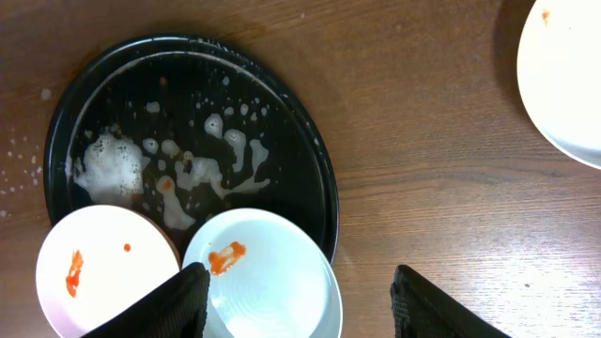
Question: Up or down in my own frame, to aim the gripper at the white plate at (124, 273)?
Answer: Move down.

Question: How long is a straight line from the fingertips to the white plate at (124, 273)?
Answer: About 14.7 in from the white plate at (124, 273).

